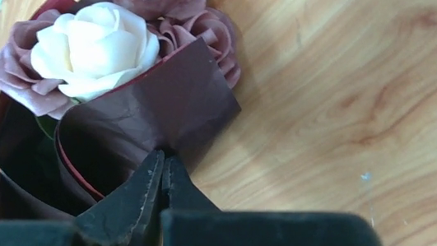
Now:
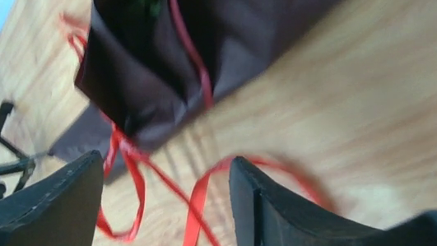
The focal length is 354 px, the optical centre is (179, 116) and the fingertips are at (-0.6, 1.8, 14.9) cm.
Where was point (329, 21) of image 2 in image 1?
[219, 150]
